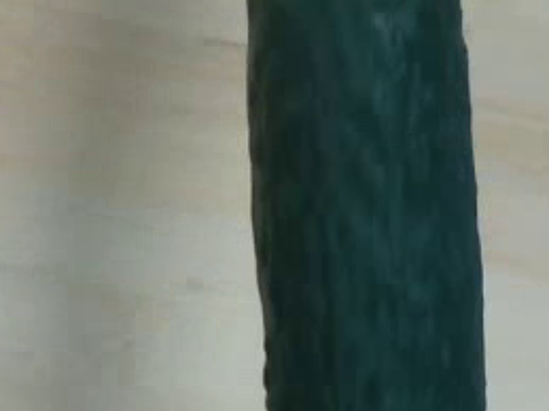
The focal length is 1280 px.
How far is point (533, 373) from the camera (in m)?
0.313
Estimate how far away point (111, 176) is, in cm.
31.6
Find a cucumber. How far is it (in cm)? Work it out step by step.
Pixel: (374, 346)
Edge pixels: (261, 304), (481, 291)
Size in the image = sqrt((481 - 261)^2 + (304 - 291)^2) = 220 px
Real size: about 3.0 cm
Depth = focal length * real size / size in the image = 1280 * 3.0 / 220 = 17.5 cm
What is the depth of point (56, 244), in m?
0.312
